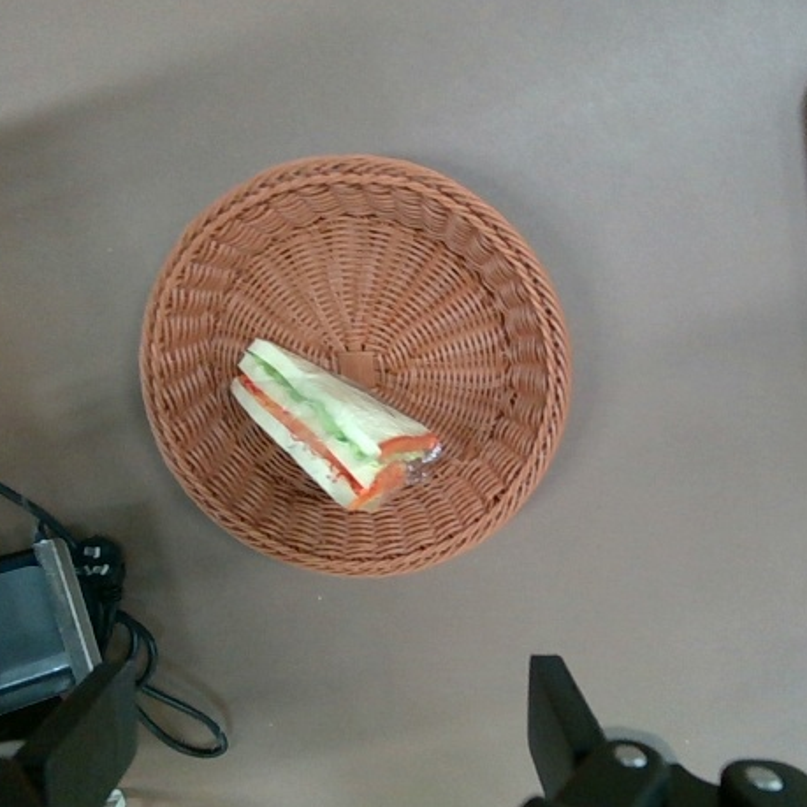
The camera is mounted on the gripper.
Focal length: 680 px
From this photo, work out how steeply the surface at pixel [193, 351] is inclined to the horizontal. about 60°
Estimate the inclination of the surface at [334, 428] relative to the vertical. about 46°
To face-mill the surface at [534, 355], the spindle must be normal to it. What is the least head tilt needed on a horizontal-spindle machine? about 26°
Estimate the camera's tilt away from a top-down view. about 15°
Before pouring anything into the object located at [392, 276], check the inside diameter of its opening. about 10.8 inches
